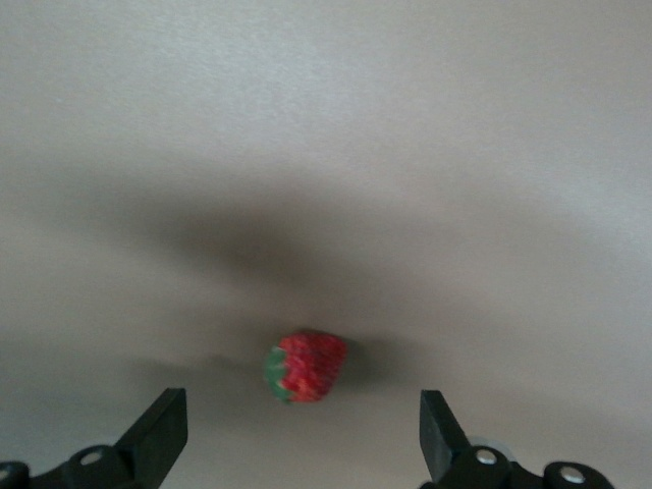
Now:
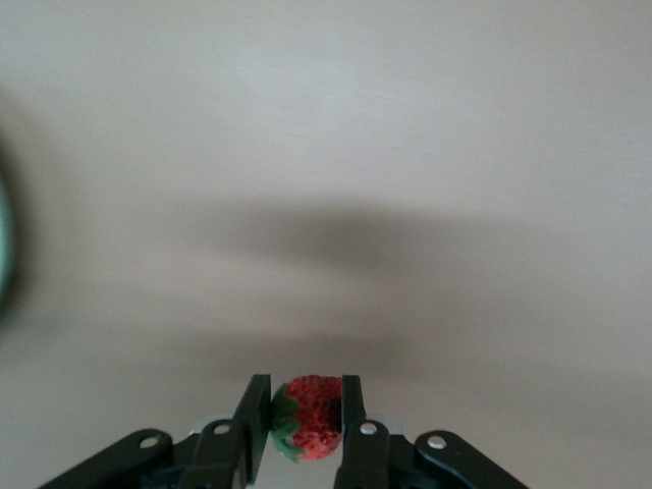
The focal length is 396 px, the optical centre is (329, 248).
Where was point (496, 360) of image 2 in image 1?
[350, 333]
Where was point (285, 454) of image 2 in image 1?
moved
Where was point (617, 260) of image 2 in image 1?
[503, 235]
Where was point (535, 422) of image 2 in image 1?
[381, 411]
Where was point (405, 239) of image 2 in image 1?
[262, 156]
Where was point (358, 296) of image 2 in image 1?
[184, 222]
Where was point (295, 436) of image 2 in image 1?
moved
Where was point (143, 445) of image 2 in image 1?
on the gripper
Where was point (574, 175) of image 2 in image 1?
[478, 121]
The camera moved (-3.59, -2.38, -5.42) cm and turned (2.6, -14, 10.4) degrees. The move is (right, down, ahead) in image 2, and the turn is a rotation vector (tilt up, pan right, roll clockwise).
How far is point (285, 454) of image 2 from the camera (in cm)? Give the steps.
Same point in image 1: it moved, so can't triangulate
Estimated depth: about 14.5 cm
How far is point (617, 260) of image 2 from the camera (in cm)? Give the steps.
Same point in image 1: (503, 235)
Lens distortion: small
Corrected for the turn = (503, 235) rotated by (-2.6, 14, -10.4) degrees = (629, 207)
Disparity in y = 207 - 260 = -53 px
Pixels from centre = 207 - 248 = -41 px
Depth = (focal length * move down - pixels from centre * move ahead) / disparity = (396 * (-2.38) - (-41) * (-5.42)) / (-53) = (-942.48 - 222.22) / (-53) = -1164.7 / (-53) = 22.0 cm
